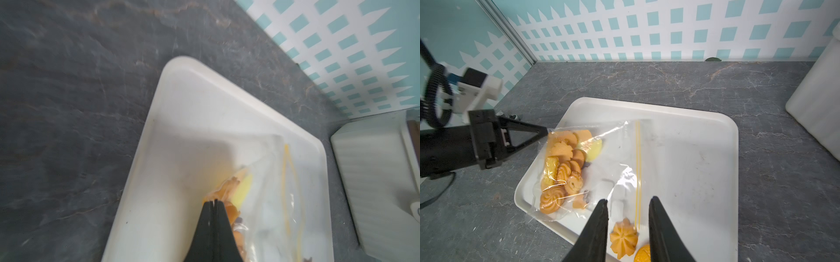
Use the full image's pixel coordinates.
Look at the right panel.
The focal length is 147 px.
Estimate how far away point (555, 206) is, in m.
0.253
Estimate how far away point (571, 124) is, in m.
0.379
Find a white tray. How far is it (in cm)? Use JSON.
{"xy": [692, 158], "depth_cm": 25.8}
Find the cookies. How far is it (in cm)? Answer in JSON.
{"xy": [562, 163], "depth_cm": 27.9}
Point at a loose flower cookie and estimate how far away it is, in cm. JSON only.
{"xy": [623, 238], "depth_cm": 21.2}
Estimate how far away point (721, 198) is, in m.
0.217
